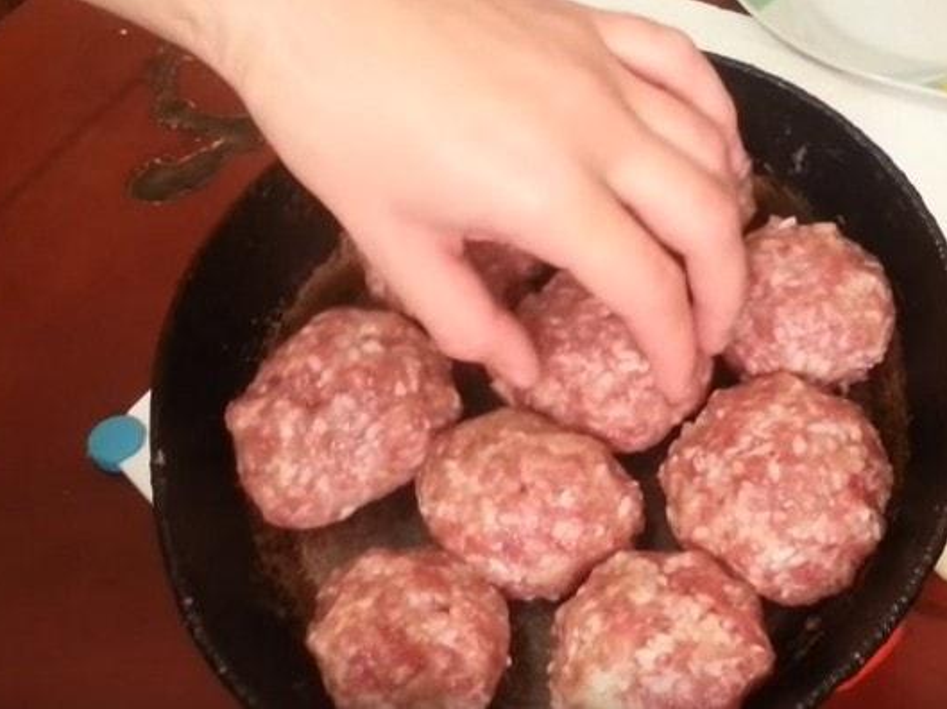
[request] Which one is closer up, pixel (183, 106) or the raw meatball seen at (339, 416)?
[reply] the raw meatball seen at (339, 416)
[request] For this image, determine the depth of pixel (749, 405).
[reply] 75.8 cm
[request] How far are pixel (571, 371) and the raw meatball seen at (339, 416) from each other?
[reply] 8.1 cm
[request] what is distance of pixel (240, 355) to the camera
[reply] 81.0 cm
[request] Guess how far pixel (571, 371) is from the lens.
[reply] 77.6 cm
